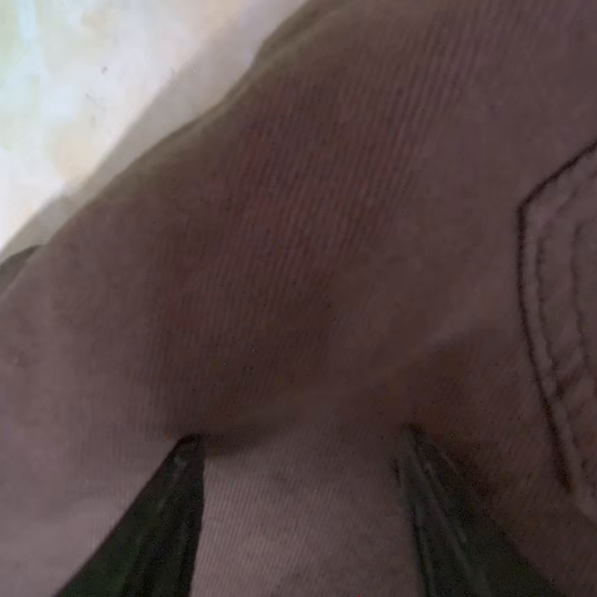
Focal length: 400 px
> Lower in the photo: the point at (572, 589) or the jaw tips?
the point at (572, 589)
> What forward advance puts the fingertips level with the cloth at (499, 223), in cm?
1.6 centimeters
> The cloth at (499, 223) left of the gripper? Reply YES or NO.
NO
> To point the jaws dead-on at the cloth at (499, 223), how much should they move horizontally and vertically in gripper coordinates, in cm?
right 4.3 centimeters and up 5.3 centimeters
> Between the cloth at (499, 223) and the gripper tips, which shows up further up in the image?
the cloth at (499, 223)
